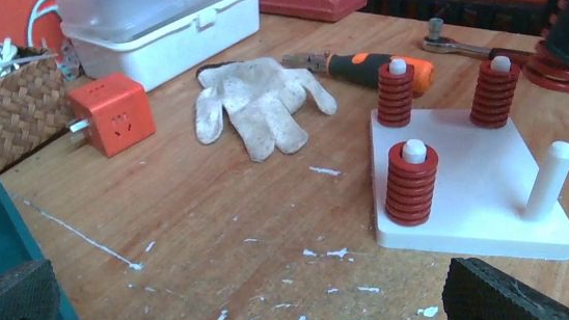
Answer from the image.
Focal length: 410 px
camera depth of the orange-handled screwdriver:
453 mm
gripper opening for the spring @ [413, 159]:
28 mm
farther object (the white glove | the spring @ [413, 159]):
the white glove
